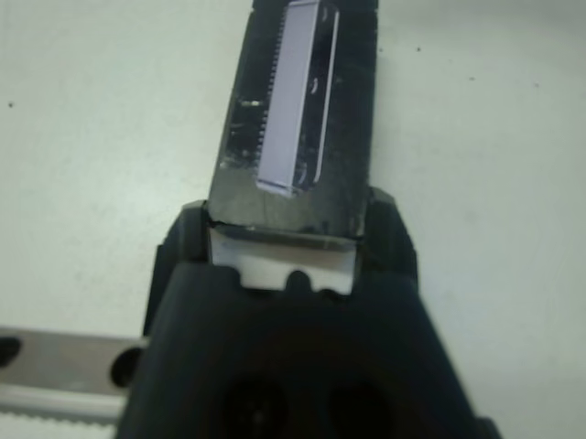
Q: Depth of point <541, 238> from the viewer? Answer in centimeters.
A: Roughly 13.5 centimeters
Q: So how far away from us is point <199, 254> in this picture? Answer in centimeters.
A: Roughly 7.8 centimeters
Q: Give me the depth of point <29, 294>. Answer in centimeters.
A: Roughly 13.1 centimeters
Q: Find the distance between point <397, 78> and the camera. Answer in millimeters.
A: Roughly 159 millimeters
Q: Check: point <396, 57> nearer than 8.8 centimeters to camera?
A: No
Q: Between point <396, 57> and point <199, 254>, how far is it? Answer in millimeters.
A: Roughly 167 millimeters
